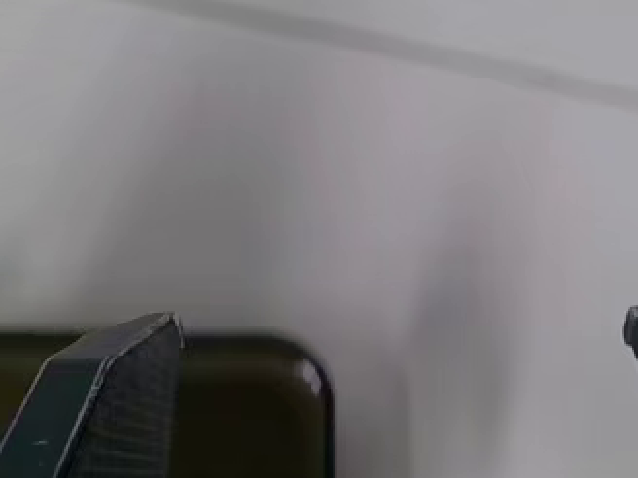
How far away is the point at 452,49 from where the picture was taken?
0.675 feet

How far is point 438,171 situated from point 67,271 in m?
0.090

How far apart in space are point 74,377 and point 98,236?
0.349ft

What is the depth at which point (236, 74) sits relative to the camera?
198mm

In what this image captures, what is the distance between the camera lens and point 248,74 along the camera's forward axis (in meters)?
0.198

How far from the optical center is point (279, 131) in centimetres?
19.1

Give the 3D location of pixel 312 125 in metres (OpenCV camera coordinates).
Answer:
(-0.002, -0.028, 0.192)

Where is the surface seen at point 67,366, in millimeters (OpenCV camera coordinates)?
(-24, 12, 73)

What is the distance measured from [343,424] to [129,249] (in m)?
0.062

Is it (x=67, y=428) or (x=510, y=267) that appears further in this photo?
(x=510, y=267)

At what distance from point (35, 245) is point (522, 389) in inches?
4.37

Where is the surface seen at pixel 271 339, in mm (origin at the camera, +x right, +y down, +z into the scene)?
(-10, 21, 163)

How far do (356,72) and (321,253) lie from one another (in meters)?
0.053

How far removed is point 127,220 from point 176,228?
1.1 centimetres

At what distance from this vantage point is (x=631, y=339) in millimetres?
103

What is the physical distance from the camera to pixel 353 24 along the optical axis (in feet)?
0.680

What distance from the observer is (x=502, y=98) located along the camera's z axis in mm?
200

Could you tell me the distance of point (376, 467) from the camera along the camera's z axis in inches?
5.93

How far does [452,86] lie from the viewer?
20.0cm

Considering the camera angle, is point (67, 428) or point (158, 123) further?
point (158, 123)
